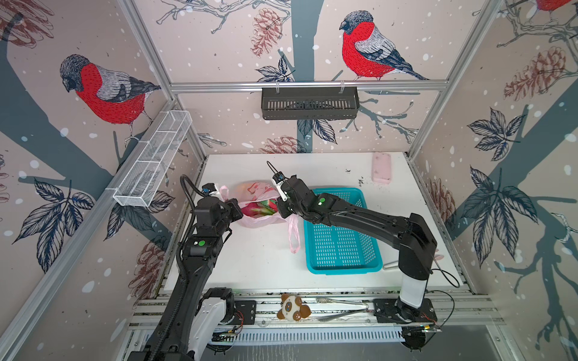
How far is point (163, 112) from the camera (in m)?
0.919
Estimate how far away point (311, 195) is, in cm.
63.9
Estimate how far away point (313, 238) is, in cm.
92.3
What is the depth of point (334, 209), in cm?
57.3
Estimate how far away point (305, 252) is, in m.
0.787
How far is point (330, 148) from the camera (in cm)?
127.6
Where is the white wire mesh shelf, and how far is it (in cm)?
(138, 189), 71.1 cm
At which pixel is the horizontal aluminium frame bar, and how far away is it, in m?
(173, 86), 0.957 m
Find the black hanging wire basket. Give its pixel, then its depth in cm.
(277, 104), 97.3 cm
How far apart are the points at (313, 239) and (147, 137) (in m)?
0.751
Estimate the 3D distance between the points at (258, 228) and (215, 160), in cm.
56.8
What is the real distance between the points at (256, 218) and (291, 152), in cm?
58.7
